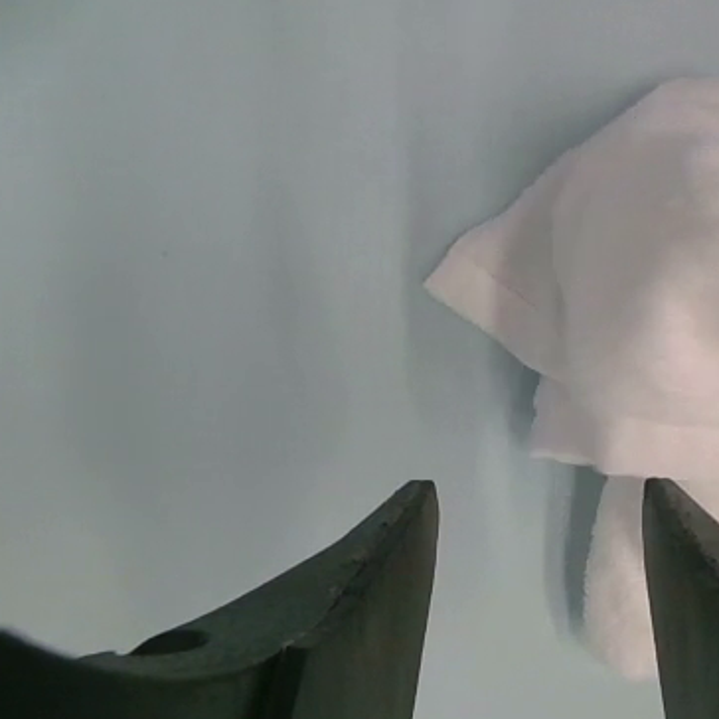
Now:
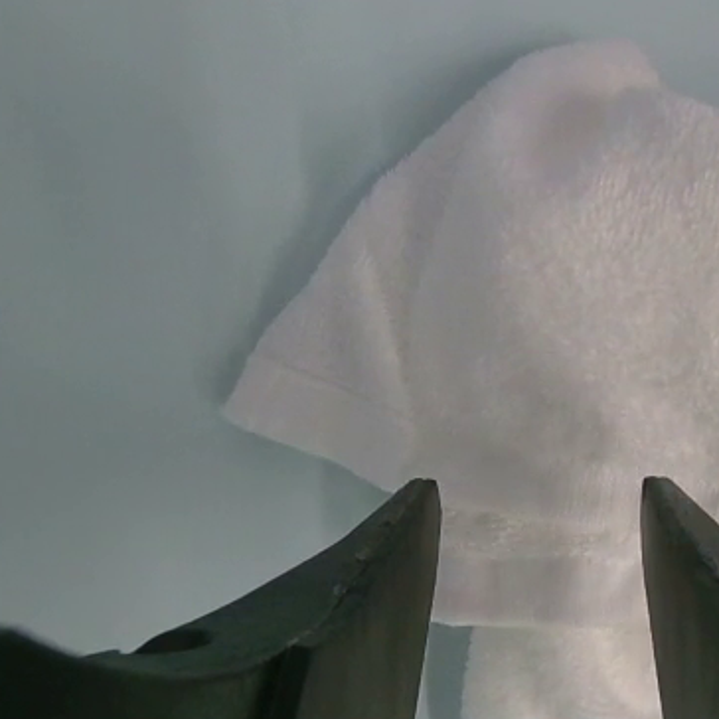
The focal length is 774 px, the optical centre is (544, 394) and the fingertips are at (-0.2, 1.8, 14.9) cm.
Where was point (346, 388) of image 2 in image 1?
[521, 295]
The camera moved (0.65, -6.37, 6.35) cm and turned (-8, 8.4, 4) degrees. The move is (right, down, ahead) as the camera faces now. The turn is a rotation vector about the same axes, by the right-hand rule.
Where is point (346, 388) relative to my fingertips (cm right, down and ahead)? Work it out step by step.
Same point in image 1: (521, 295)
Lens distortion: small
Corrected for the turn = (521, 295) rotated by (8, -8.4, -4) degrees = (393, 186)
Disparity in y = 186 - 388 = -202 px
Pixels from centre = 186 - 394 = -208 px
Depth = (focal length * move down - pixels from centre * move ahead) / disparity = (774 * (-6.37) - (-208) * 6.35) / (-202) = (-4930.38 - (-1320.8)) / (-202) = -3609.58 / (-202) = 17.9 cm
Right of the camera = (x - centre x) * depth / focal length = (346 - 544) * 17.9 / 774 = -4.6 cm
Down from the camera = (y - centre y) * depth / focal length = (388 - 394) * 17.9 / 774 = -0.1 cm
Offset = (right, down, depth) - fingertips = (-4.6, -0.1, 17.9) - (-0.2, 1.8, 14.9) = (-4.4, -1.9, 3.0) cm
If I closed now, would that point be between the fingertips? no
